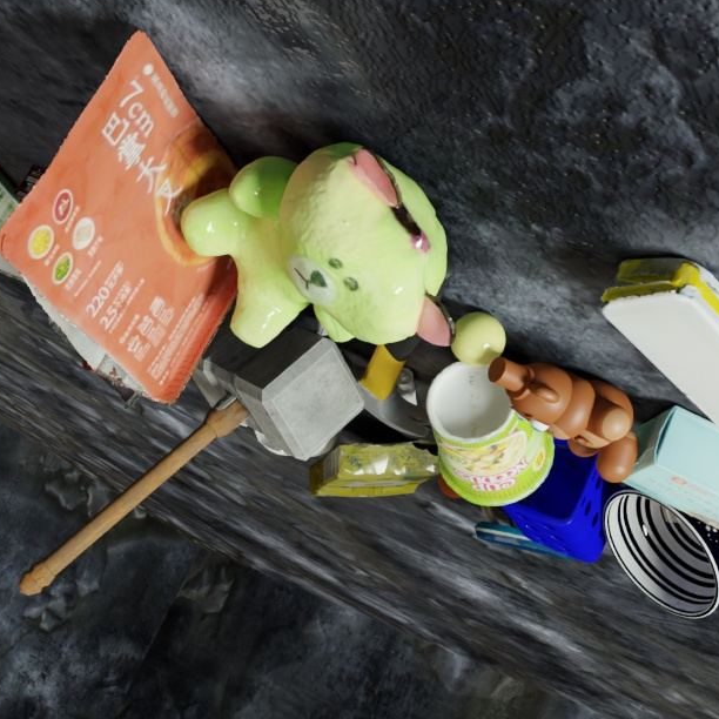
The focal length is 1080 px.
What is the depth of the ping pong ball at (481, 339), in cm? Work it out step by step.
Edge pixels: (451, 342), (506, 342)
Physical size across the view ≈ 4.0 cm
Size in the image = 506 − 451 = 55 px
Depth = focal length × physical size / size in the image = 1080 × 4.0 / 55 = 78.5 cm
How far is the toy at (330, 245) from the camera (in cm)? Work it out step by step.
Edge pixels: (180, 232), (445, 232)
Physical size across the view ≈ 16.8 cm
Size in the image = 445 − 180 = 265 px
Depth = focal length × physical size / size in the image = 1080 × 16.8 / 265 = 68.5 cm
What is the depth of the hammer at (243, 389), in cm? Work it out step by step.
Edge pixels: (21, 578), (361, 410)
Physical size across the view ≈ 32.8 cm
Size in the image = √((361 − 21)² + (578 − 410)²) = 379 px
Depth = focal length × physical size / size in the image = 1080 × 32.8 / 379 = 93.5 cm
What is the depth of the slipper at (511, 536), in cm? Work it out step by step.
Edge pixels: (475, 525), (573, 558)
Physical size across the view ≈ 11.1 cm
Size in the image = √((573 − 475)² + (558 − 525)²) = 103 px
Depth = focal length × physical size / size in the image = 1080 × 11.1 / 103 = 116.4 cm
